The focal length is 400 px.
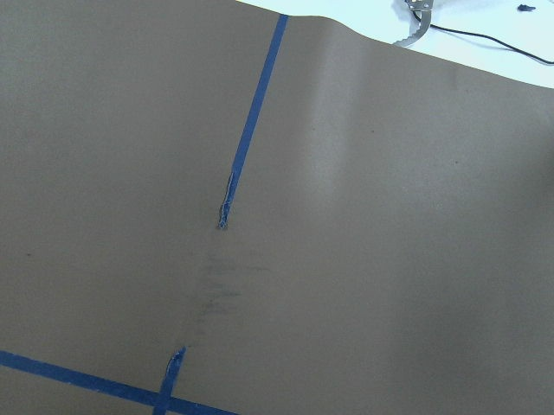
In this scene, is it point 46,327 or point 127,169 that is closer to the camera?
point 46,327

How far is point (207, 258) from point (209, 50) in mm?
221

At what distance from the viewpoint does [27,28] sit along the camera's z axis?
408 millimetres

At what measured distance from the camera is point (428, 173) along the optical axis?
0.403 meters

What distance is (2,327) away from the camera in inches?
12.50

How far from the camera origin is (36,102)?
0.383 m

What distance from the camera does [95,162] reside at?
14.58 inches

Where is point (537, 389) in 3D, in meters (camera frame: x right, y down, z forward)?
(0.224, 0.154, 0.343)

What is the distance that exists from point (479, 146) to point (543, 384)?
230mm

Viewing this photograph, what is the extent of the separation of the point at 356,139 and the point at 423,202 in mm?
91

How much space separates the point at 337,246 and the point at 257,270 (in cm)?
7.6

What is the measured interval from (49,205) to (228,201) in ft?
0.510

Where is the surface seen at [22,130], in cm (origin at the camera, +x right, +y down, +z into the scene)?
(-23.6, -7.3, 37.2)

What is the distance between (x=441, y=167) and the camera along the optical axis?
0.406 meters

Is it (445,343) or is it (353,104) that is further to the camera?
(353,104)

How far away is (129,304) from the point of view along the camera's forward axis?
1.093 ft

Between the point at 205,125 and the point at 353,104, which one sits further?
the point at 353,104

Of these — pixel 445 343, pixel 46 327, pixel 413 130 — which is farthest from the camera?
pixel 413 130

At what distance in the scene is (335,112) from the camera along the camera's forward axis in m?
0.414

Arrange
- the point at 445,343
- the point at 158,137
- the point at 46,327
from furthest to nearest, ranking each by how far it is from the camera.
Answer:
the point at 158,137 → the point at 445,343 → the point at 46,327

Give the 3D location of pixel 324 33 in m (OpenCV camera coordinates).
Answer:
(0.052, -0.195, 0.444)

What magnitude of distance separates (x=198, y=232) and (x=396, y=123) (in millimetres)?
230

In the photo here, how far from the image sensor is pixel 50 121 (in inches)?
14.90
